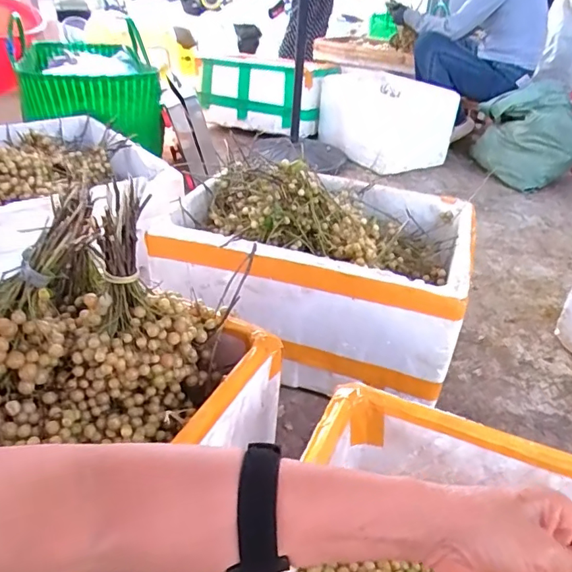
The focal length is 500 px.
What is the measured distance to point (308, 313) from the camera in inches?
34.51

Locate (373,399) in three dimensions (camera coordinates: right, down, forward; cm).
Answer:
(10.9, 14.1, 62.1)

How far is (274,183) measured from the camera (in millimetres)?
983

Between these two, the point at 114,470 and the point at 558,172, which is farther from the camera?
the point at 558,172

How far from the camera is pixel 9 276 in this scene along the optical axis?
0.551 m

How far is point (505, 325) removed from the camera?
1199 mm

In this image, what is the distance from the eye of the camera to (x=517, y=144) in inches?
73.33

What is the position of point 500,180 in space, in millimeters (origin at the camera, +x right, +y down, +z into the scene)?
(804, -394, 1870)

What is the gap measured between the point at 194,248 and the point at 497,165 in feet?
4.799

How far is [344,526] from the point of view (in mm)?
284

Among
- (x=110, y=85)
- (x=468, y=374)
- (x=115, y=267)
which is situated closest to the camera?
(x=115, y=267)

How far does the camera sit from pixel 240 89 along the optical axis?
212.6 centimetres

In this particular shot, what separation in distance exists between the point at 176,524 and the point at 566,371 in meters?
1.041

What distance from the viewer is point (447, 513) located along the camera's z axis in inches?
11.16

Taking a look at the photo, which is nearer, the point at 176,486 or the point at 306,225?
the point at 176,486

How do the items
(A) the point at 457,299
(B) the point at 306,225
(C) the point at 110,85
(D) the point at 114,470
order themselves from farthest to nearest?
(C) the point at 110,85 → (B) the point at 306,225 → (A) the point at 457,299 → (D) the point at 114,470

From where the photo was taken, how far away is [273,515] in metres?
0.280

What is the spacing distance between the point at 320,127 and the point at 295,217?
3.884 ft

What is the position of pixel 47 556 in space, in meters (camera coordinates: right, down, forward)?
(-0.117, 0.132, 0.244)

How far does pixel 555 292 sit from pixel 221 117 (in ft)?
4.694

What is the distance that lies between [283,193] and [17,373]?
580mm

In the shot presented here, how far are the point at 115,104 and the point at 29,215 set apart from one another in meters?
0.642

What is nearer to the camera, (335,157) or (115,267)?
(115,267)
